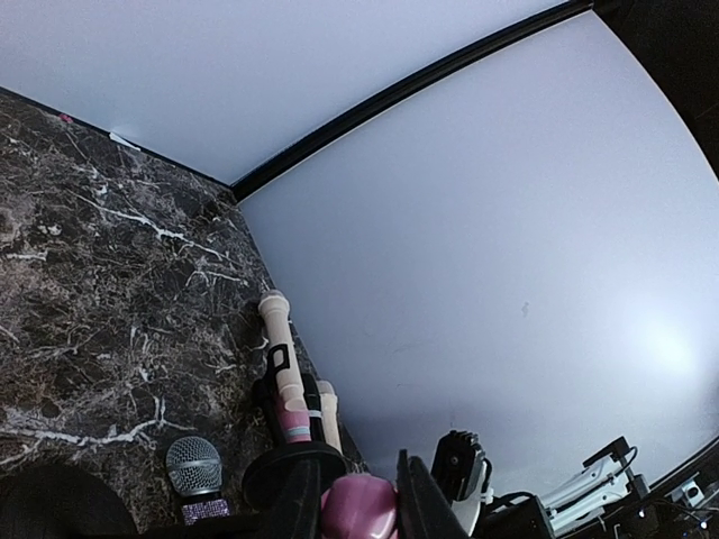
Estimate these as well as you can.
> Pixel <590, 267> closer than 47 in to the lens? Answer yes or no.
yes
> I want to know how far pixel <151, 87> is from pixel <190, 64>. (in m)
about 0.062 m
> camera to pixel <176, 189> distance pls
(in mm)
about 548 mm
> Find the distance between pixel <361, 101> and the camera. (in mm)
about 746 mm
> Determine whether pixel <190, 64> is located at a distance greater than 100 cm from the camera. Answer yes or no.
no
